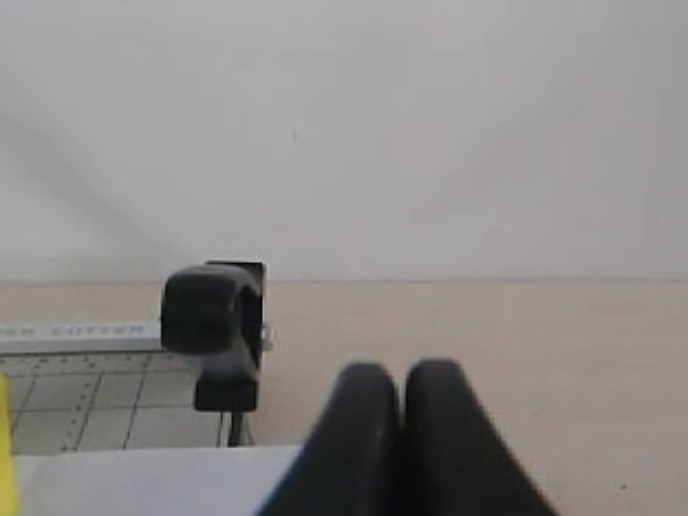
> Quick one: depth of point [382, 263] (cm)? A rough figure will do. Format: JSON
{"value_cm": 72}
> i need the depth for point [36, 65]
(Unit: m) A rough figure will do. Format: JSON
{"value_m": 0.66}
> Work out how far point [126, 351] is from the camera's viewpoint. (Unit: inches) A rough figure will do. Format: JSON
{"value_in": 22}
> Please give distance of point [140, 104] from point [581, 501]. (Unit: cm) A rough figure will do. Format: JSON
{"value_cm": 35}
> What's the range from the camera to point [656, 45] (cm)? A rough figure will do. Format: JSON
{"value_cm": 64}
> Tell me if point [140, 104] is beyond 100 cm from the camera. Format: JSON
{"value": false}
